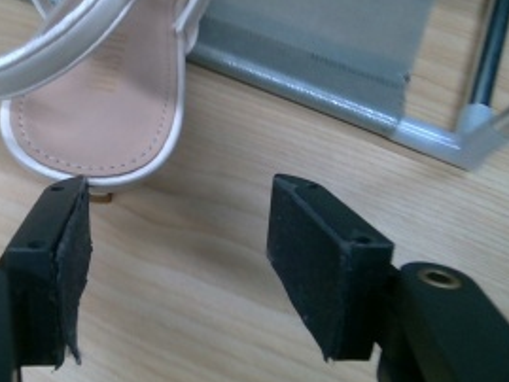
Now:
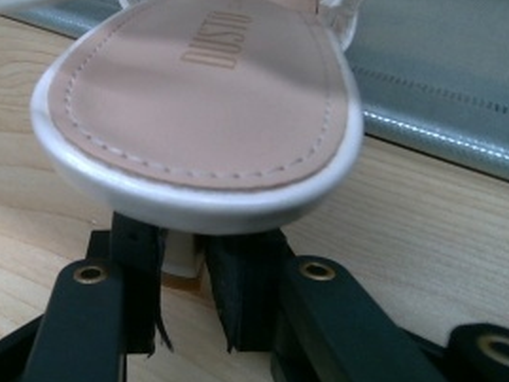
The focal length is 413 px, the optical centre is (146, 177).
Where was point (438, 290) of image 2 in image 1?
[255, 180]
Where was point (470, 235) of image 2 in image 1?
[281, 145]
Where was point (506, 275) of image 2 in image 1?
[297, 169]
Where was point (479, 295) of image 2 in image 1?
hidden
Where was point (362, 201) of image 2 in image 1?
[215, 123]
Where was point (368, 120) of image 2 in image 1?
[224, 64]
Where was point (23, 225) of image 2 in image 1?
out of view
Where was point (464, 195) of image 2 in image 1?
[282, 118]
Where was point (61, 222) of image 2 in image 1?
out of view
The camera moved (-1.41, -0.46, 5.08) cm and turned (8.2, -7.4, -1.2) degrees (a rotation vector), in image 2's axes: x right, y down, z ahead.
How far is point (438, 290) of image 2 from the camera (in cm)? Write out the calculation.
Same point in image 1: (255, 180)
Lens distortion: small
With the camera's turn undone = (255, 180) rotated by (-8.2, 7.4, 1.2) degrees = (315, 244)
Shift in x = 315 − 438 = -123 px
Pixels from centre = 315 − 146 = 169 px
Depth = (focal length × move right − pixels from centre × move ahead) ÷ shift = (413 × (-1.41) − 169 × 5.08) ÷ (-123) = (-582.33 − 858.52) ÷ (-123) = -1440.85 ÷ (-123) = 11.7 cm
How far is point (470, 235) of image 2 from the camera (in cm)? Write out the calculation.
Same point in image 1: (281, 145)
Lens distortion: small
With the camera's turn undone = (281, 145) rotated by (-8.2, 7.4, 1.2) degrees = (343, 208)
Shift in x = 343 − 470 = -127 px
Pixels from centre = 343 − 146 = 197 px
Depth = (focal length × move right − pixels from centre × move ahead) ÷ shift = (413 × (-1.41) − 197 × 5.08) ÷ (-127) = (-582.33 − 1000.76) ÷ (-127) = -1583.09 ÷ (-127) = 12.5 cm
